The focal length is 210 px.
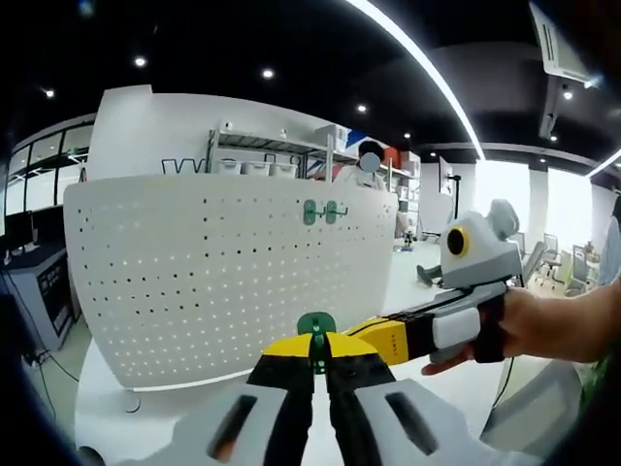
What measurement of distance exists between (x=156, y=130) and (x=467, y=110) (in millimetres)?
4687

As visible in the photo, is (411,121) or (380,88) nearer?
(380,88)

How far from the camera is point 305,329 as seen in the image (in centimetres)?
12.2

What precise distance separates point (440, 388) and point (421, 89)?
349.1 centimetres

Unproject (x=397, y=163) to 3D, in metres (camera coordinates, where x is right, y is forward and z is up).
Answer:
(2.021, 4.578, 1.842)

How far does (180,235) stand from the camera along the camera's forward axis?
0.24 metres

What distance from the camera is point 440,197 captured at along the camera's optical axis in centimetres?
454.3

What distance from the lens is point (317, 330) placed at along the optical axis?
12.1cm

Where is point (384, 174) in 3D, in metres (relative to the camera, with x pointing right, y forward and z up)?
(1.392, 3.850, 1.285)

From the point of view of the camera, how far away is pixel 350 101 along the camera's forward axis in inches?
111.57

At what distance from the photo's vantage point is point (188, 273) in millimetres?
253

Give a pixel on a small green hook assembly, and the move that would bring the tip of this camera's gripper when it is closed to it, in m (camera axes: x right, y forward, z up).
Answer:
[315,325], offset (0.003, -0.001, -0.005)

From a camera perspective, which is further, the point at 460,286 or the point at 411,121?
the point at 411,121

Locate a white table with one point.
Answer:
(107,388)

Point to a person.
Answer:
(367, 165)

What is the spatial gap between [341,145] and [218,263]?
300.4 cm

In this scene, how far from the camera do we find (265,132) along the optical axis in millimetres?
2606

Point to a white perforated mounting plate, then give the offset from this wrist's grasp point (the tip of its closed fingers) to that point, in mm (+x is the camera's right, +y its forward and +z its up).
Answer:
[213, 262], offset (-148, 151, 14)

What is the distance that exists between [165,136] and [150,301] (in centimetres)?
259.6

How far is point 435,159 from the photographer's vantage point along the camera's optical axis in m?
4.65

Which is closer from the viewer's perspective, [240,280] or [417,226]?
[240,280]
